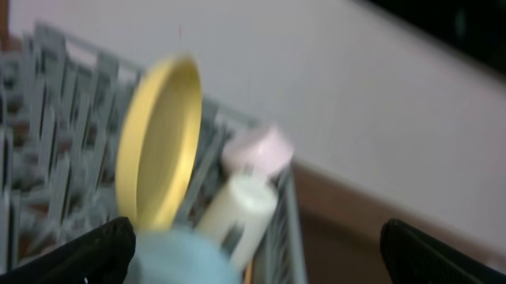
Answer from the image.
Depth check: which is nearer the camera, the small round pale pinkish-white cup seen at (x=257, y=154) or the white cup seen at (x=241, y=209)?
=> Should be the white cup.
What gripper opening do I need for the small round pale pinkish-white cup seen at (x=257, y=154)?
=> That'd be about 107 mm.
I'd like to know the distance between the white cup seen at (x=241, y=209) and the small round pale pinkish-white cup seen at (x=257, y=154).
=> ~122 mm
